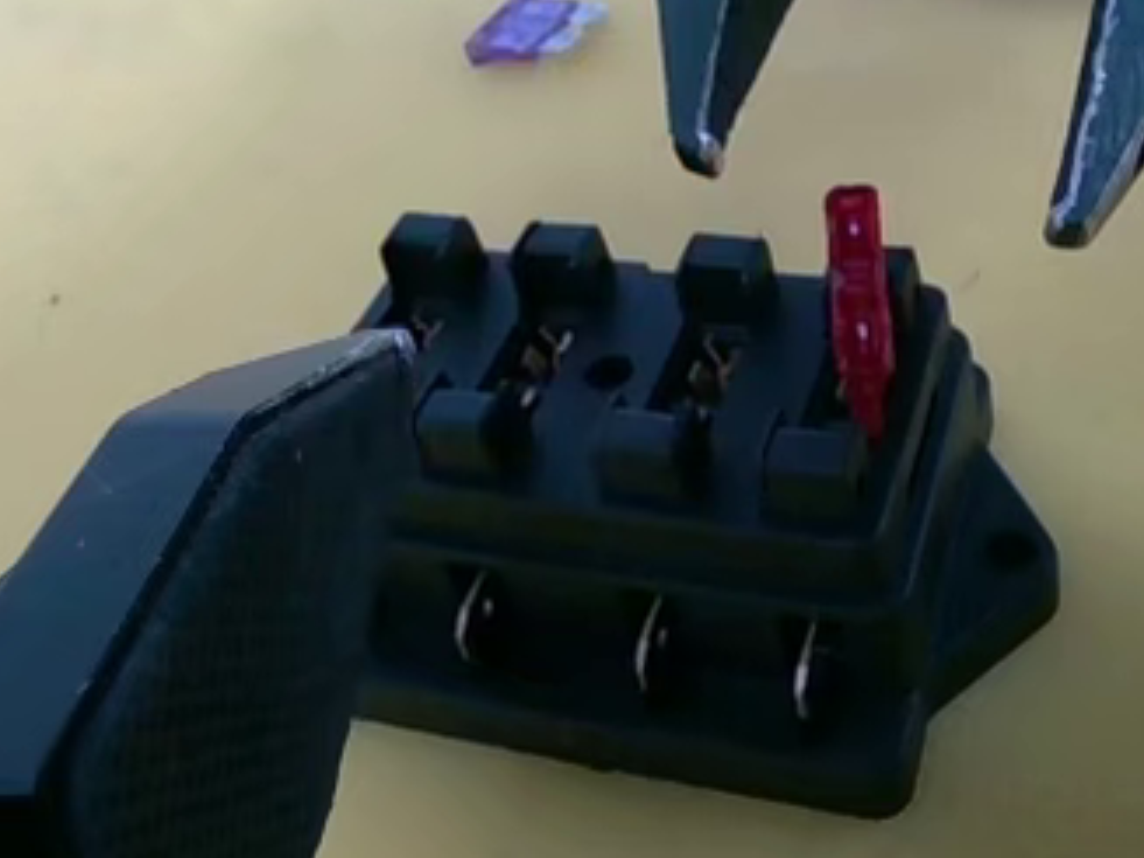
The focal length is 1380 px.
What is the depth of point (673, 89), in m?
0.132
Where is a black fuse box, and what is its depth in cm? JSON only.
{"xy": [687, 481], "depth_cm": 12.5}
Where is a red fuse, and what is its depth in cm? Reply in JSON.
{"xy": [858, 306], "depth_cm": 12.0}
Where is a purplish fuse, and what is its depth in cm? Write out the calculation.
Location: (533, 29)
Edge pixels: (481, 28), (596, 28)
Size in pixels = 596 - 481 = 115 px
True size ~ 2.1 cm
Distance = focal length * true size / size in pixels = 1380 * 2.1 / 115 = 25.2 cm
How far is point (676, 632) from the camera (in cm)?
13.1
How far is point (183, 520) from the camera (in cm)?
6.7
